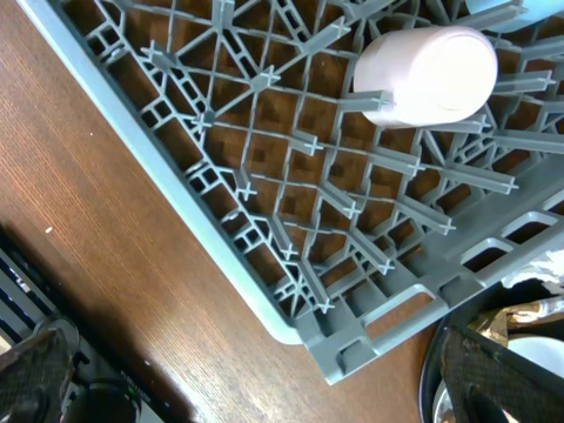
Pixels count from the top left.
0.47 metres: is the dishwasher rack near (x=270, y=176) farther than that from the camera?
A) Yes
B) No
Answer:
B)
Depth order question: does the pink cup near (x=429, y=76) come after point (x=255, y=395) going away from the camera?
A) Yes
B) No
Answer:
B)
Distance of the dishwasher rack near (x=270, y=176) relative to the pink cup near (x=429, y=76)?
A) 0.07 metres
B) 0.02 metres
C) 0.03 metres
D) 0.15 metres
Answer:
D)
For this image, determine the depth of point (x=173, y=283).
A) 0.20 metres
B) 0.36 metres
Answer:
B)
Hey, which is nearer the camera, point (x=213, y=127) or point (x=326, y=288)?
A) point (x=213, y=127)
B) point (x=326, y=288)
Answer:
A)
